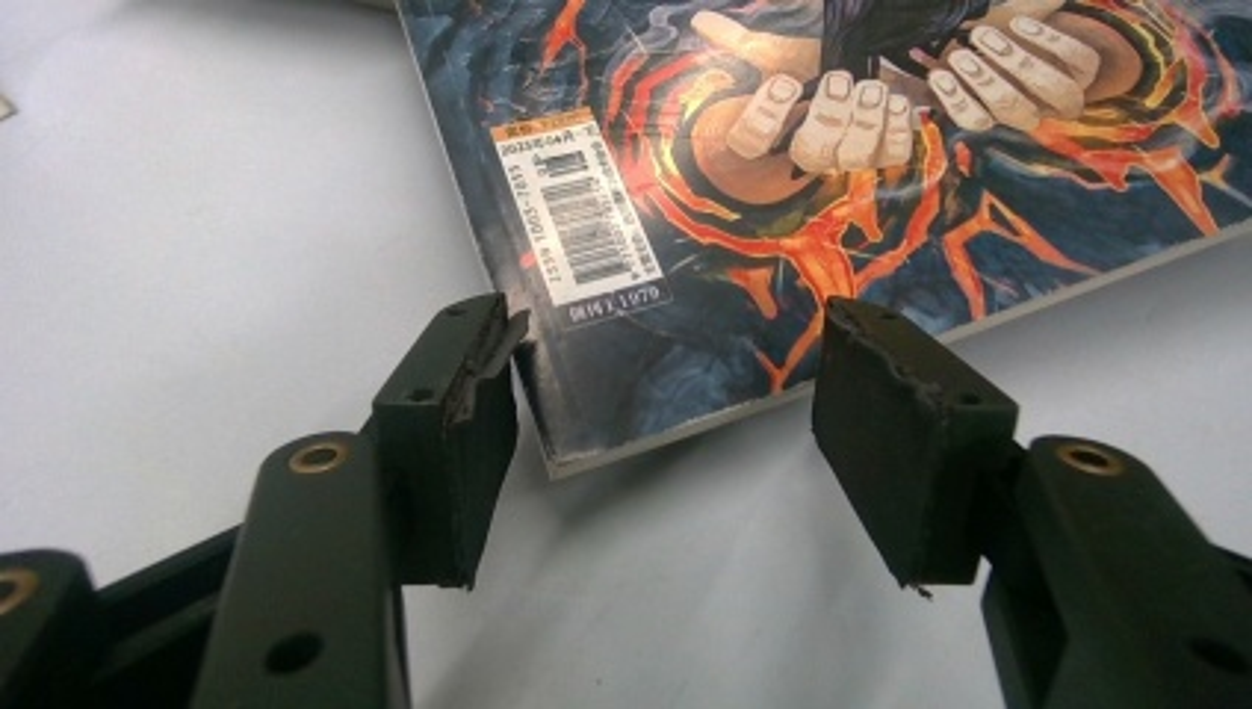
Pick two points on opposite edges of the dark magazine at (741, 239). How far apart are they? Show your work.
Physical size ≈ 13.0 cm
Opposite edges: (476, 239), (1203, 239)
Size in the image = 1203 − 476 = 727 px
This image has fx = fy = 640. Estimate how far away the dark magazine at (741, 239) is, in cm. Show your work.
Distance from the camera = focal length × physical size / size in the image = 640 × 13.0 / 727 = 11.4 cm
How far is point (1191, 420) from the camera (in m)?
0.127
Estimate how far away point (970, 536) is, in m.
0.073
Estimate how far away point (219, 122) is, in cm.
14.8
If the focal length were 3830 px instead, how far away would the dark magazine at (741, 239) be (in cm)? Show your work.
Distance from the camera = focal length × physical size / size in the image = 3830 × 13.0 / 727 = 68.5 cm
